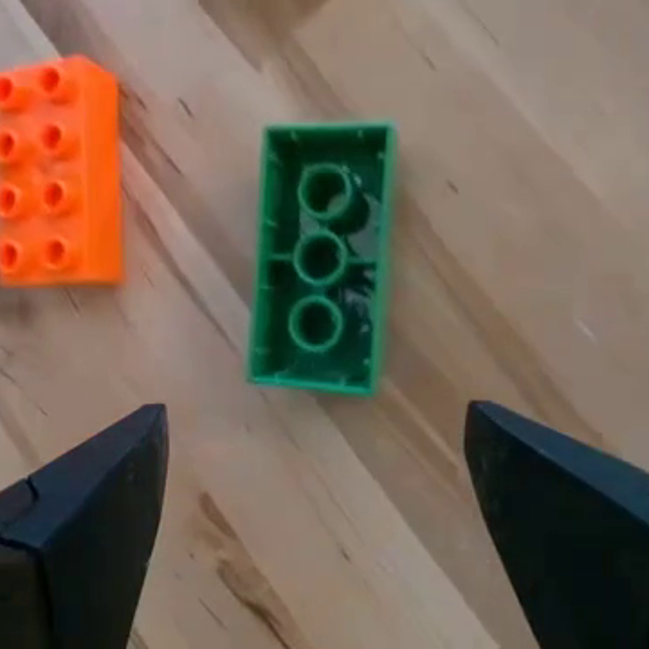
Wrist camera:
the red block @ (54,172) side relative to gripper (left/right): Left
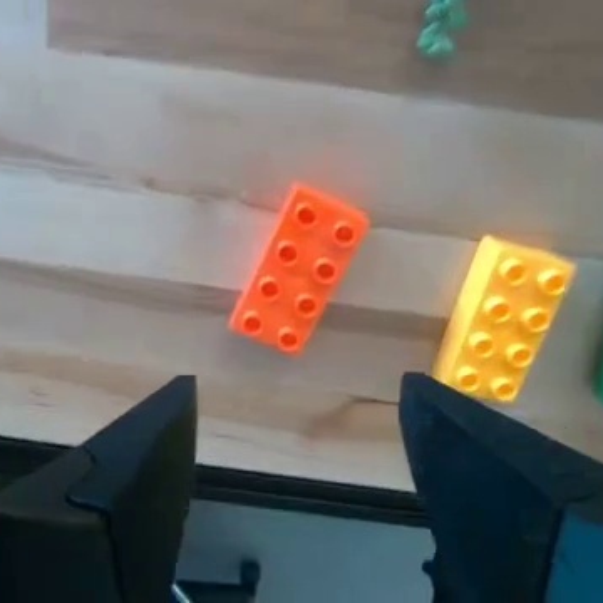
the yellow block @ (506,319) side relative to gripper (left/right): Right
